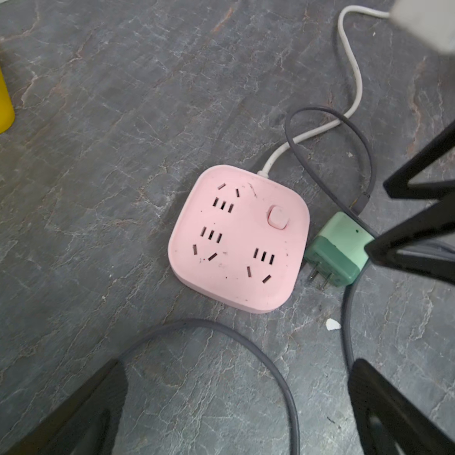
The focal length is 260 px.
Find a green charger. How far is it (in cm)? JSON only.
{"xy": [337, 256], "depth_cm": 19.9}
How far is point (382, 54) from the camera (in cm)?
33.8
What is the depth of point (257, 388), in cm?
18.6
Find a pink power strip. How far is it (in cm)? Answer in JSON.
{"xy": [240, 234], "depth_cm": 19.3}
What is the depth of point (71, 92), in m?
0.256
